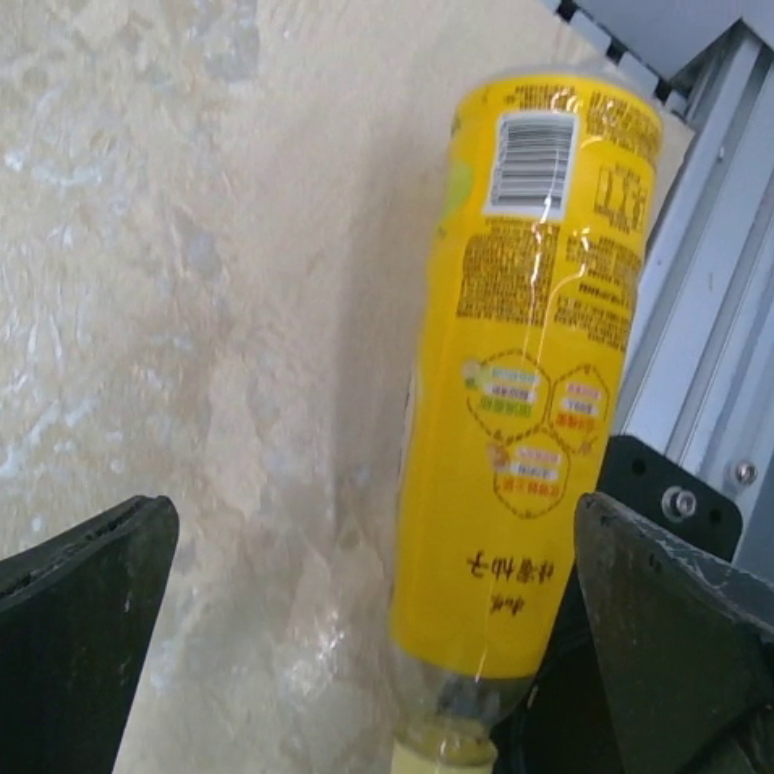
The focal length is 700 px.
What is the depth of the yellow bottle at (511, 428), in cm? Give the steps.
Real size ≈ 5.7 cm
Edge pixels: (408, 411), (605, 445)
Size in the image = √((605 - 408)² + (445 - 411)²) = 200 px
Distance from the camera = focal length × real size / size in the image = 700 × 5.7 / 200 = 19.9 cm
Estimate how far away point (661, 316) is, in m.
0.284
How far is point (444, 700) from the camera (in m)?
0.196
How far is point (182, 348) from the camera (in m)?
0.217
